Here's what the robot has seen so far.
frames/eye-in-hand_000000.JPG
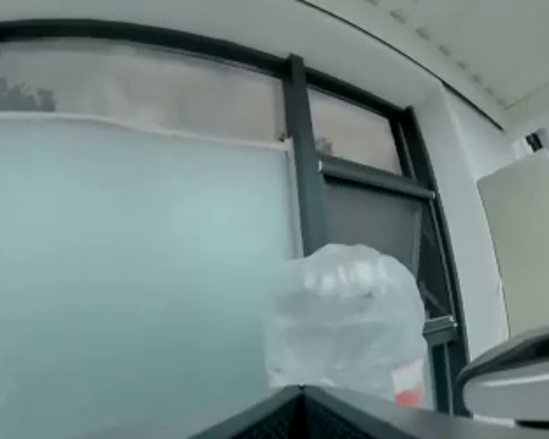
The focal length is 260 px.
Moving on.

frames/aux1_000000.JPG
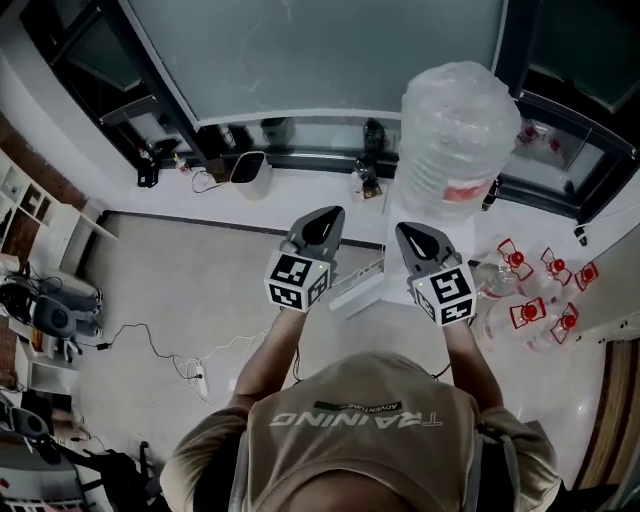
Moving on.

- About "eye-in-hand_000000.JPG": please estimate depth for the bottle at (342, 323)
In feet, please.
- 1.0ft.
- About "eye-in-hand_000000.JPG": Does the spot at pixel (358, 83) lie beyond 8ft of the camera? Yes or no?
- No.
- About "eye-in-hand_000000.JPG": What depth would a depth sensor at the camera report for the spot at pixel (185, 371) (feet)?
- 2.5ft.
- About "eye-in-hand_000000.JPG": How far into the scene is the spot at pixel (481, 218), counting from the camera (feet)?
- 3.9ft.
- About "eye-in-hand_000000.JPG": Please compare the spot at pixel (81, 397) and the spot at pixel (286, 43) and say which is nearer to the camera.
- The spot at pixel (81, 397).
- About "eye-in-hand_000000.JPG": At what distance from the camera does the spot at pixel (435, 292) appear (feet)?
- 4.3ft.
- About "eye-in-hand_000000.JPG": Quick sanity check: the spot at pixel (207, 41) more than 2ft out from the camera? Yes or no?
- Yes.
